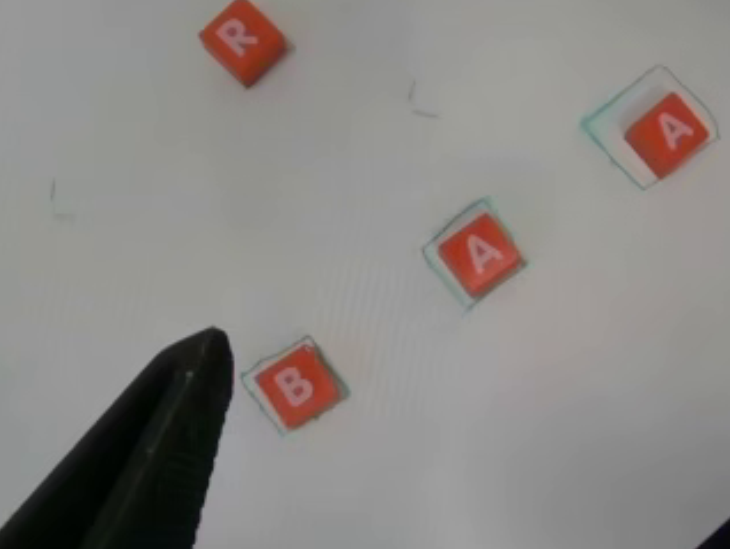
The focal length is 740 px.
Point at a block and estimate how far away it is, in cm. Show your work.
Position in the image: (244, 42)
Edge pixels: (222, 63), (265, 19)
Apparent size = √((265 − 222)² + (63 − 19)²) = 62 px
True size ≈ 3.0 cm
Depth = focal length × true size / apparent size = 740 × 3.0 / 62 = 35.8 cm
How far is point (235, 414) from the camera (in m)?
0.363
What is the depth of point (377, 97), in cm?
37.8
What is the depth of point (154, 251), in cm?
36.5
